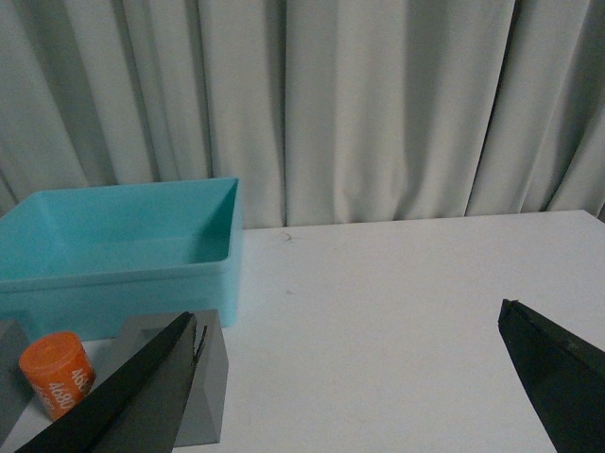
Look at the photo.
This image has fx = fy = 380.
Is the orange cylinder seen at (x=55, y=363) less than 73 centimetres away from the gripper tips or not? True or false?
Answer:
true
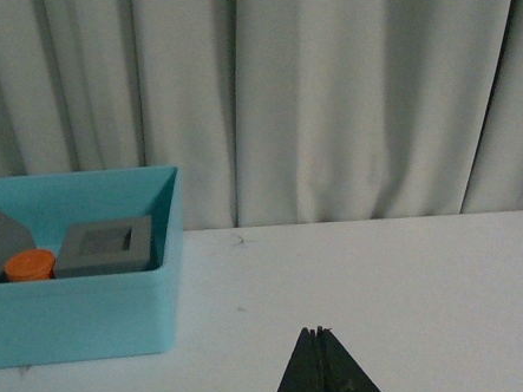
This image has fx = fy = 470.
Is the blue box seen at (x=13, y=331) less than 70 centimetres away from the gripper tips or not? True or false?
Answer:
true
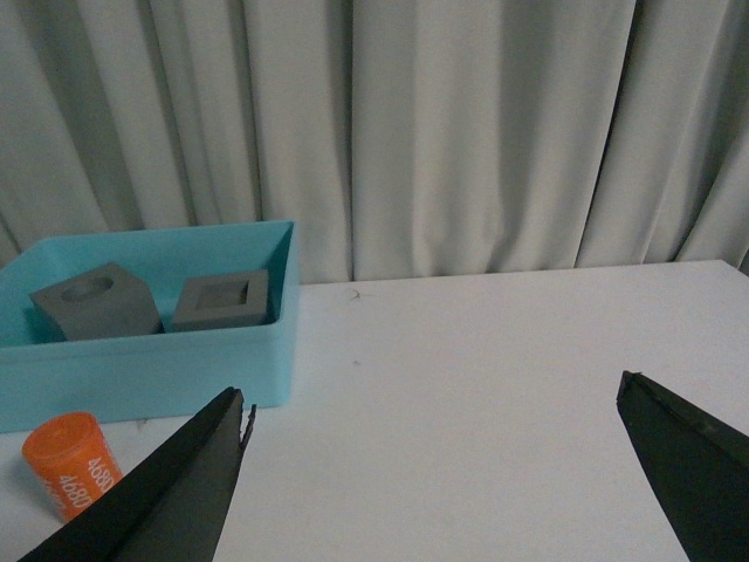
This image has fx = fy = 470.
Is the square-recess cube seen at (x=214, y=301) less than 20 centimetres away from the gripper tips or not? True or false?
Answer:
false
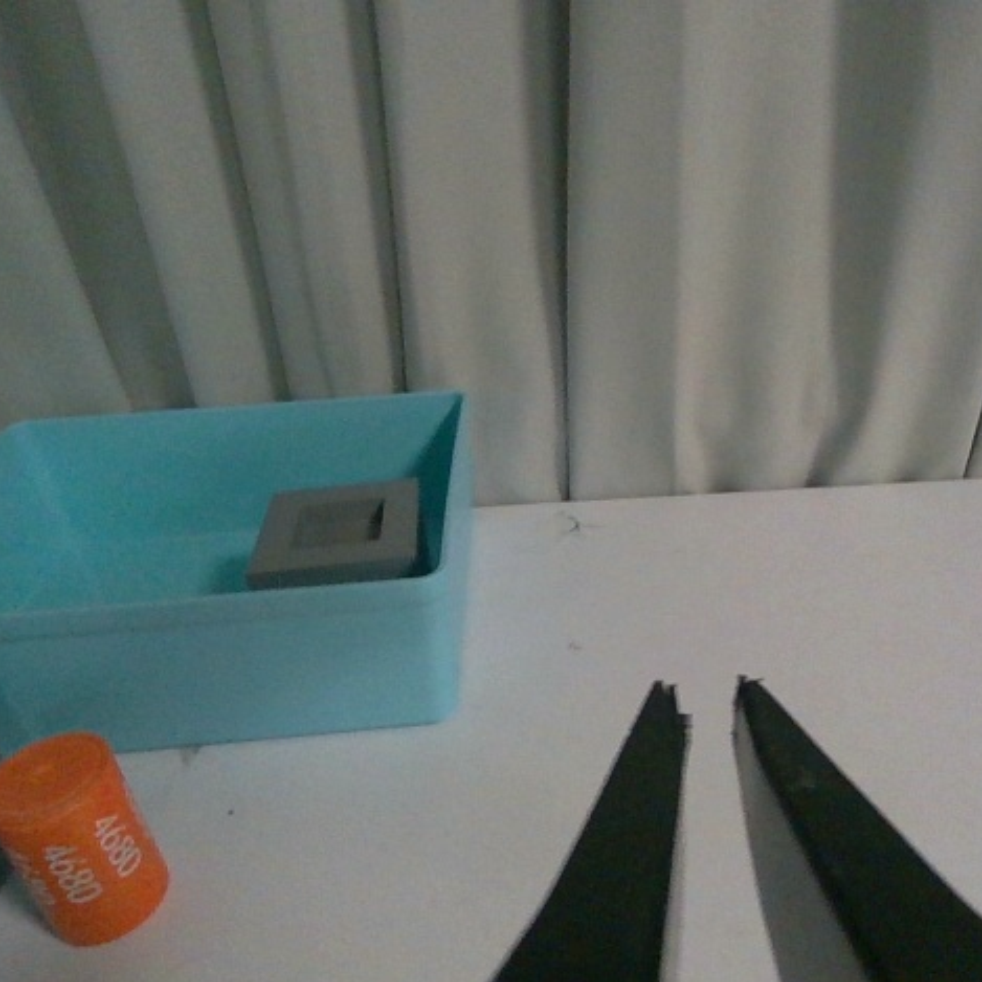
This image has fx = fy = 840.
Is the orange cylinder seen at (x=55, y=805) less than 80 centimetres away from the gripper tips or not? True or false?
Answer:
true
